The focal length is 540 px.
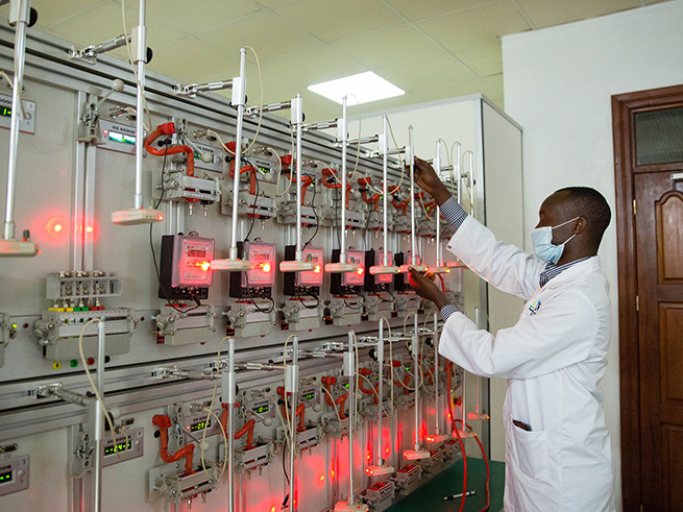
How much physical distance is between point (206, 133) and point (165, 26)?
2.52 m

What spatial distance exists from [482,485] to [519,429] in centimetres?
96

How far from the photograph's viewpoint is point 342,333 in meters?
2.60

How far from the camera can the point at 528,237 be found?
153 inches

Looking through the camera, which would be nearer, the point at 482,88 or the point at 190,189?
the point at 190,189

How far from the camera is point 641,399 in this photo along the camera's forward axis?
3503 mm

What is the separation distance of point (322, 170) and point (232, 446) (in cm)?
133

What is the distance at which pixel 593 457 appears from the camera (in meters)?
1.88

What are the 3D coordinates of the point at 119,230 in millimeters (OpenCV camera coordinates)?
(-683, -77, 1651)

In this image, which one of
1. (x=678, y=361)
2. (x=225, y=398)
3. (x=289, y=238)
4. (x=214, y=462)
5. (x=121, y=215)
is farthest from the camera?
(x=678, y=361)

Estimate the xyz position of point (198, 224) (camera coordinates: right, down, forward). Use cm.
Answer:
(-50, -11, 190)

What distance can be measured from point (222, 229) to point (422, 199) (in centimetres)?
146

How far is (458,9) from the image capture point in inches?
145

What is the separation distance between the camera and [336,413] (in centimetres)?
244

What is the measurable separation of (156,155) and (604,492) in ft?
6.17

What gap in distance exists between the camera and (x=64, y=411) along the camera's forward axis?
4.76 feet

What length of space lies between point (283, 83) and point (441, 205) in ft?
10.5

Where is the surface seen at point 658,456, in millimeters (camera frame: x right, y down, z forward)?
(1989, 1257, 3450)

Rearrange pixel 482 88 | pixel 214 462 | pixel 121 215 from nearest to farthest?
1. pixel 121 215
2. pixel 214 462
3. pixel 482 88

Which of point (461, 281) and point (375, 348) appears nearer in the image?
point (375, 348)

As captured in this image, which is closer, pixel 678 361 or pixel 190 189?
pixel 190 189

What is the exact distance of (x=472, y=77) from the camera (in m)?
4.98

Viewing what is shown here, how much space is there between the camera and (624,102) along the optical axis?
11.9ft
